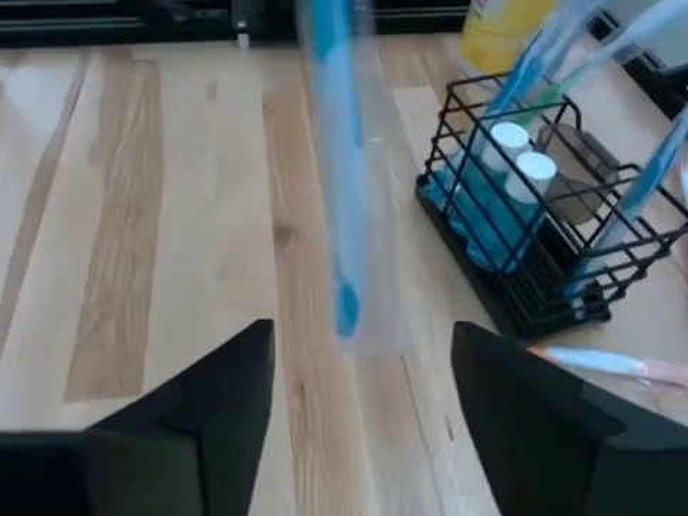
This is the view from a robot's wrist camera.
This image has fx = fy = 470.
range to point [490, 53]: 46.6 cm
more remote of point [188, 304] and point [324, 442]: Point [188, 304]
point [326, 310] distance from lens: 32.0 cm
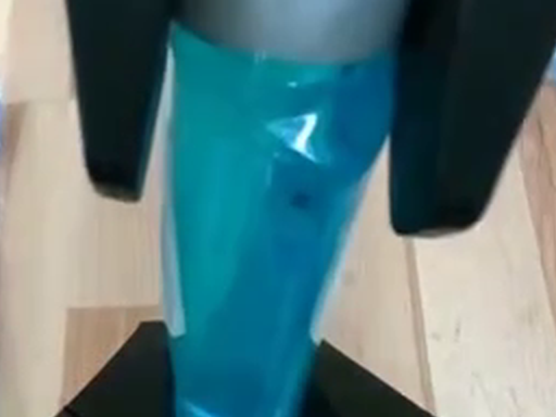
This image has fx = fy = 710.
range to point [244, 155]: 6.1 cm
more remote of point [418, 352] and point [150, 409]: Point [418, 352]
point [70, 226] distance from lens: 28.3 cm
